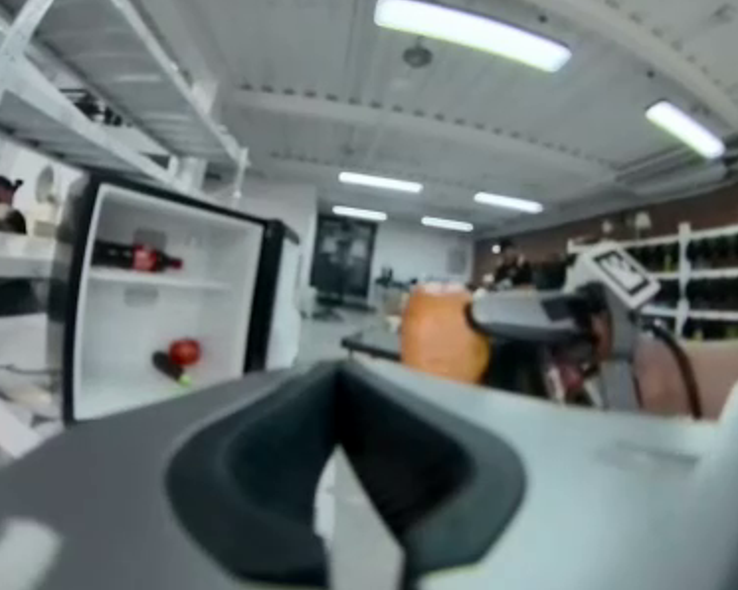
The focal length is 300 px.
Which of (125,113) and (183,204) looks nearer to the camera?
(183,204)

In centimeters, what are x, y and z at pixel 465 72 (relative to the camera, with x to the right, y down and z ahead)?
(85.6, -174.8, 194.4)

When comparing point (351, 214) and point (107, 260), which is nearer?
point (107, 260)

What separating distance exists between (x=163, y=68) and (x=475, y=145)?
3.154m

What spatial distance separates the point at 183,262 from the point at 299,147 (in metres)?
3.727

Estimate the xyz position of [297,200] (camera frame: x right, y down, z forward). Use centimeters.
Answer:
(-121.9, -158.6, 481.5)

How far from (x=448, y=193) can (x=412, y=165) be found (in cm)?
84.7

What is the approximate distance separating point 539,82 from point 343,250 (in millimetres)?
3924

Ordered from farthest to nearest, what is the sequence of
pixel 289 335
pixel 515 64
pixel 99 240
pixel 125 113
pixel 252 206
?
pixel 252 206
pixel 515 64
pixel 125 113
pixel 289 335
pixel 99 240

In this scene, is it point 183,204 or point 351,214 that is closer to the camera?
point 183,204

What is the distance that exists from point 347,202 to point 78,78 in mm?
4298

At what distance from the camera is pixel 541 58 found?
127.4 centimetres

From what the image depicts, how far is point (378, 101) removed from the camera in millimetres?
2533

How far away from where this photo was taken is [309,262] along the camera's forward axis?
515.6cm

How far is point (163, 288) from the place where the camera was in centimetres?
67.3

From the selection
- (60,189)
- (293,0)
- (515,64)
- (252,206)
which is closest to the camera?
(293,0)

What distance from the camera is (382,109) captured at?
8.678 ft

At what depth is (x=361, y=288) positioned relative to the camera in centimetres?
538.2

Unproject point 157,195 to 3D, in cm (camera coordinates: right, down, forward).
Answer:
(-38.3, -16.3, 43.7)

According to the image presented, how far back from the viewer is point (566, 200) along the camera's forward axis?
14.604 feet

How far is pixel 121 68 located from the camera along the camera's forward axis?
749 mm

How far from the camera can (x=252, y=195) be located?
4683 mm

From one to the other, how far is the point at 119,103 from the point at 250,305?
1.515 meters
